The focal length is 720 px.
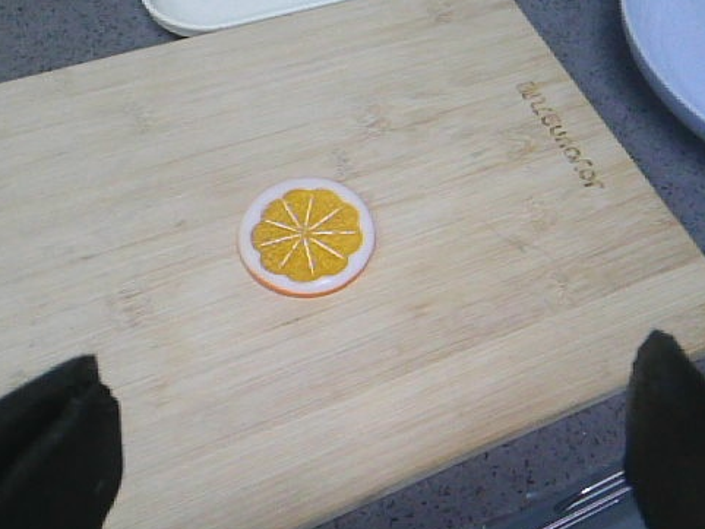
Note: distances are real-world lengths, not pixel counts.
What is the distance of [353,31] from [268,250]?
141 millimetres

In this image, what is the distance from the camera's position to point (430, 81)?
35.5cm

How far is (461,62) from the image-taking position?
36.2cm

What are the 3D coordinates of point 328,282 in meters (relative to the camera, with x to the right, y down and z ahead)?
(-0.010, 0.007, 0.292)

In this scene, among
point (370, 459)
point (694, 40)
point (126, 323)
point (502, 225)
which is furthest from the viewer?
point (694, 40)

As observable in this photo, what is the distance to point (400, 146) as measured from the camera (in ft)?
1.097

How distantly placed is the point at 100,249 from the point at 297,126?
0.104 metres

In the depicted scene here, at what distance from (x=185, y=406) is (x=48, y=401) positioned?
18.6cm

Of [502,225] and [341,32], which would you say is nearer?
[502,225]

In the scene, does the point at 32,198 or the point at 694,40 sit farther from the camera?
the point at 694,40

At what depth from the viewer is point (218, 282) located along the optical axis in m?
0.295

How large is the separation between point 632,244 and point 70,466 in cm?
27.0

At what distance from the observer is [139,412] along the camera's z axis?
267 mm

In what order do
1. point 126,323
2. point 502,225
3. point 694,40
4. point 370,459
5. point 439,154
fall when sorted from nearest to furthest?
point 370,459, point 126,323, point 502,225, point 439,154, point 694,40

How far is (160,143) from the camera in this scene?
33.1cm

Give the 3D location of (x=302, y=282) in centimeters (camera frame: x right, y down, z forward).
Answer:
(-2.0, 0.7, 29.2)

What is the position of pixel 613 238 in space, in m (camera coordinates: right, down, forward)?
(0.114, -0.011, 0.308)

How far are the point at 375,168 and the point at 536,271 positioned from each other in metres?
0.086

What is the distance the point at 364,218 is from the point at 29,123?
15.8 cm

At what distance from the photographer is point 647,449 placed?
0.312 ft

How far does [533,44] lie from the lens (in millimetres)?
368

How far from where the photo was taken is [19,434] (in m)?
0.081

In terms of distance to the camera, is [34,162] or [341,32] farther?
[341,32]
